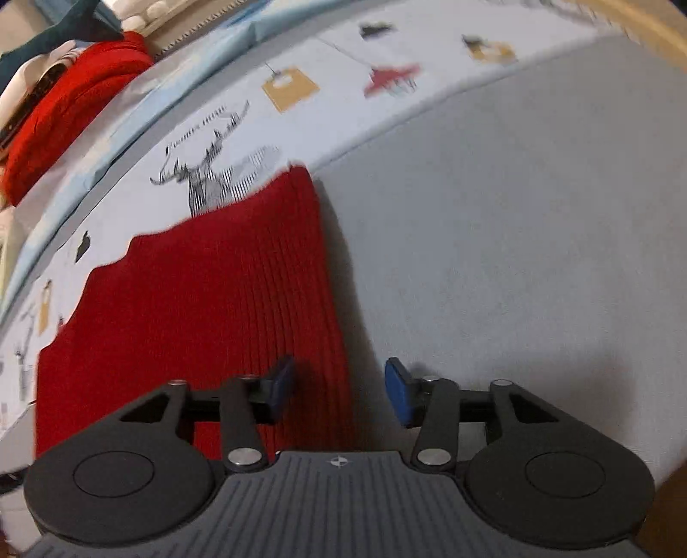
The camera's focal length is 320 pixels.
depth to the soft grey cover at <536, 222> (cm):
18.9
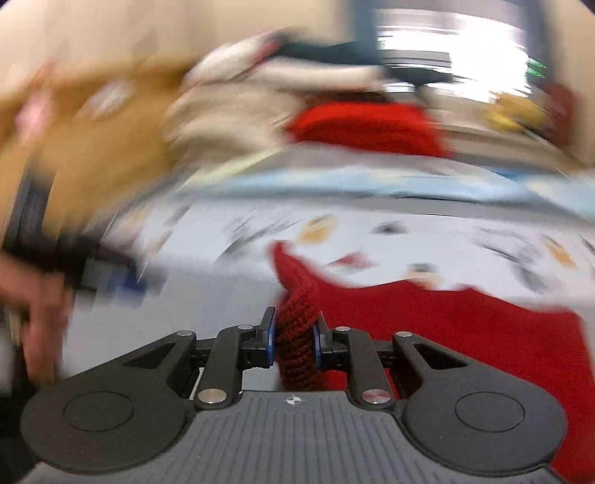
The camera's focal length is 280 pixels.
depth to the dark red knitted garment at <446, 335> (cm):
32.8
